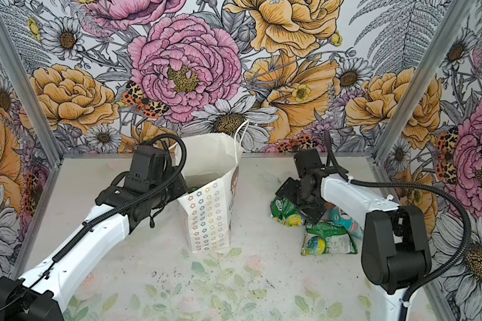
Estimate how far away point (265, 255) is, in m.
0.987
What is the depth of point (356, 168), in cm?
124.7
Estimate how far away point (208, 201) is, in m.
0.832
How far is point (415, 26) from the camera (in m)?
0.922
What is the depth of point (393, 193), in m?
1.192
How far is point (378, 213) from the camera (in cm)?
57.9
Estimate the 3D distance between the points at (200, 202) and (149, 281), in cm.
29.1
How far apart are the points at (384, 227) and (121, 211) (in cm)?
43.7
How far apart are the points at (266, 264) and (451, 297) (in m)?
0.509
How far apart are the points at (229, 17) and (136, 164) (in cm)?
53.0
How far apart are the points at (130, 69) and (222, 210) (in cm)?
50.9
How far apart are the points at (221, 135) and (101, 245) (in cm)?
50.3
